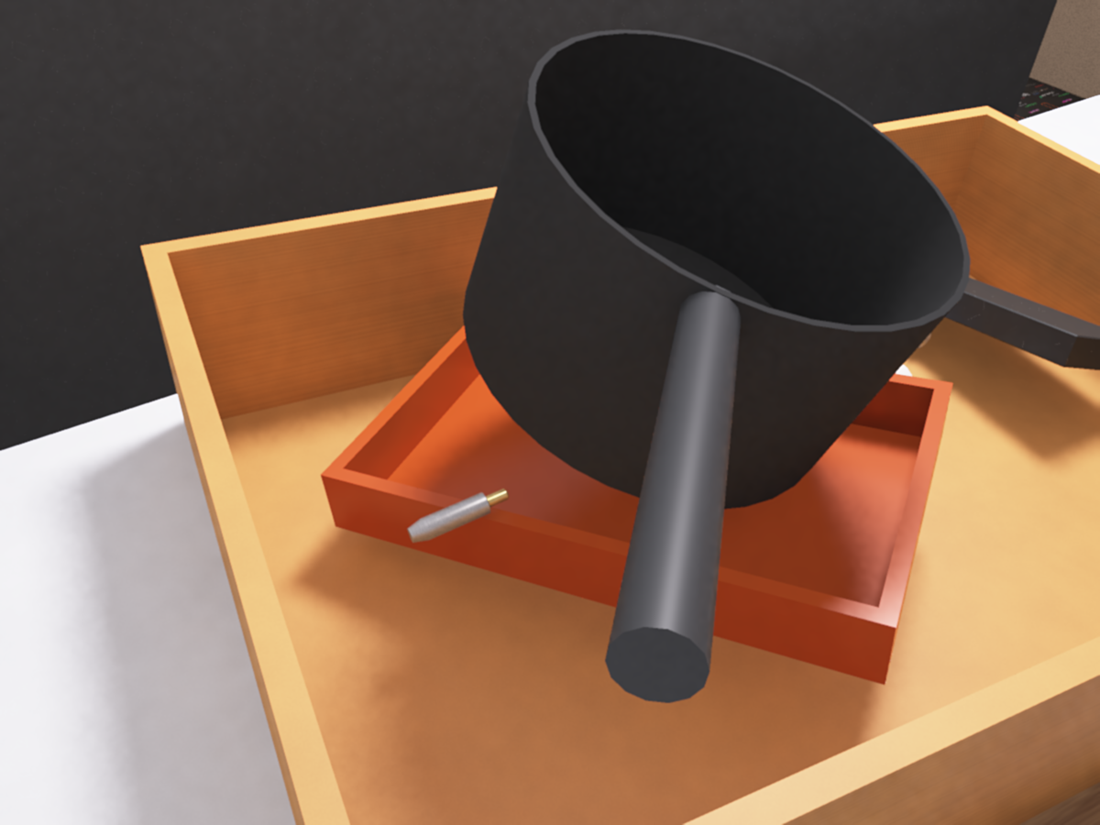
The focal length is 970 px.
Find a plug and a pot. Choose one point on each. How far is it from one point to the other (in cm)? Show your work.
Plug: pixel (455, 515), depth ≈ 43.5 cm
Pot: pixel (612, 305), depth ≈ 35.9 cm
Gap across the image ≈ 10.8 cm
Depth gap = 43.5 - 35.9 = 7.6 cm
Distance = sqrt(gap across the image^2 + depth gap^2) = sqrt(10.8^2 + 7.6^2) = 13.2 cm
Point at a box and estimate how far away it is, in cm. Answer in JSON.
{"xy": [1028, 326], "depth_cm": 59.3}
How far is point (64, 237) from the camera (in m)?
0.740
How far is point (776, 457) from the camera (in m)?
0.407
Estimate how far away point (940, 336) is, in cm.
69.4
